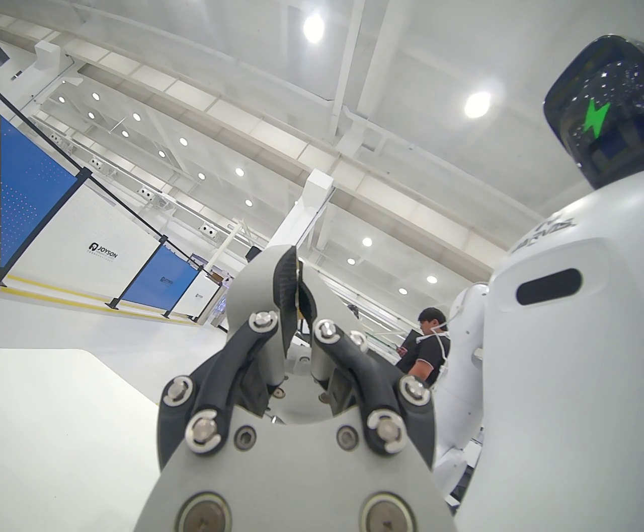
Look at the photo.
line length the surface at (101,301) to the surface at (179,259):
1.23 m.
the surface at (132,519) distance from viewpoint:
0.29 m.
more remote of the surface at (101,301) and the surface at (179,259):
The surface at (179,259).
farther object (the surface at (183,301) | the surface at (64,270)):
The surface at (183,301).
